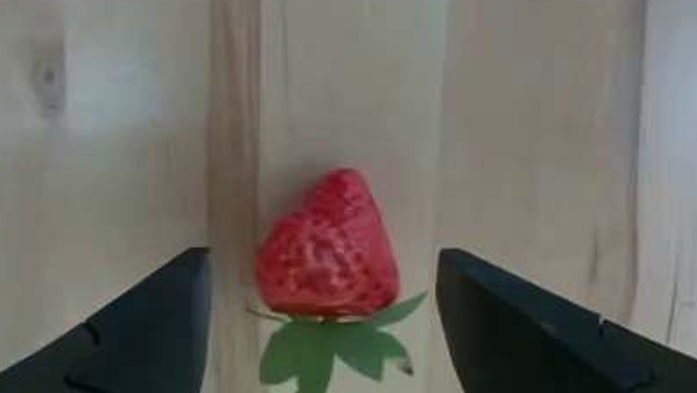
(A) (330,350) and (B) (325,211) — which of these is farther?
(A) (330,350)

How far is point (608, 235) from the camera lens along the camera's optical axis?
15.8 centimetres

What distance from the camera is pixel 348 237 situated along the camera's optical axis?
0.122 meters

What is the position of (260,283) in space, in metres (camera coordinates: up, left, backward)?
(-0.019, 0.019, -0.123)

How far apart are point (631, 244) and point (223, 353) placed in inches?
4.34

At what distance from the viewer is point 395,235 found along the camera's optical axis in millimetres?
146

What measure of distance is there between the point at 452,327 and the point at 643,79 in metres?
0.090

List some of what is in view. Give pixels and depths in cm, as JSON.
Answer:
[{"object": "strawberry", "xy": [329, 248], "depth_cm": 12.0}]

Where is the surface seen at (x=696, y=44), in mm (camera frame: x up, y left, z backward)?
(38, -87, -152)

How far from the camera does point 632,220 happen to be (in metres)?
0.159

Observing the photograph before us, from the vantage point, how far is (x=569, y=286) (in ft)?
0.521

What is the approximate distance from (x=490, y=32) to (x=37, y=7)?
104 millimetres

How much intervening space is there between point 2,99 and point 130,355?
3.40 inches

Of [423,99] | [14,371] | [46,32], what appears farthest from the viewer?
[423,99]

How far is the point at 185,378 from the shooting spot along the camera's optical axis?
82 mm

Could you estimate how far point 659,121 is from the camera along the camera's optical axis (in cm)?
15.5

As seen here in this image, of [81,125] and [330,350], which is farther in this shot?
[330,350]

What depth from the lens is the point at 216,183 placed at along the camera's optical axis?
0.438 feet
